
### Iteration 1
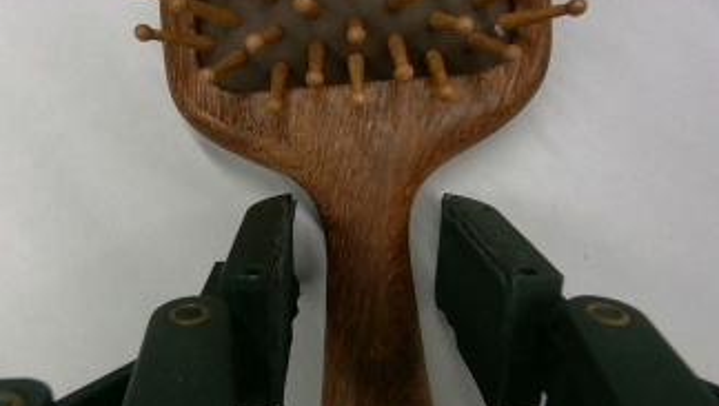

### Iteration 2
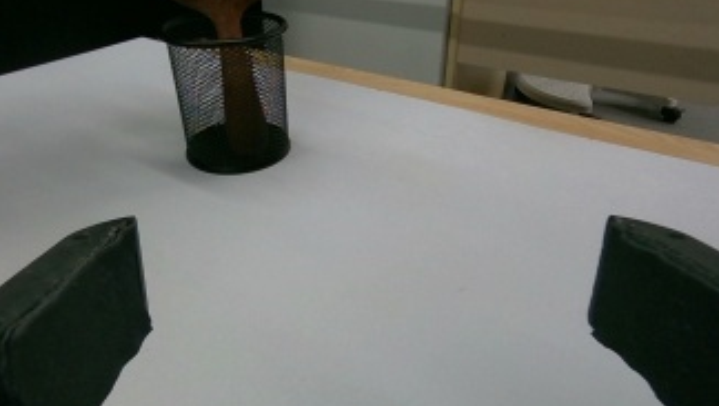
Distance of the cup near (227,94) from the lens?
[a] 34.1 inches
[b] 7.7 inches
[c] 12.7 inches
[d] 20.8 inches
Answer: c
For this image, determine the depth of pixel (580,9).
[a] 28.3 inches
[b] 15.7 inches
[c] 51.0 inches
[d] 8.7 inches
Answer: c
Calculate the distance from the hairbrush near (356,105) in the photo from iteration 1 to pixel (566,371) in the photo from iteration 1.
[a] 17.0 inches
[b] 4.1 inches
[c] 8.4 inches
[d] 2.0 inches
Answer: d
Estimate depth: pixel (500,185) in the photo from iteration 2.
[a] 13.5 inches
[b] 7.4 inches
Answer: a
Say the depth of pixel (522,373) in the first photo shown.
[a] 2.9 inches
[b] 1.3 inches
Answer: a
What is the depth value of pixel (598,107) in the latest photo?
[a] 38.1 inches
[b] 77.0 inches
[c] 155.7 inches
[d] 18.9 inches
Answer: b
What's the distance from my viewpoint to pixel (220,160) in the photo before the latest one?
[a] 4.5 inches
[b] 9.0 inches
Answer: a
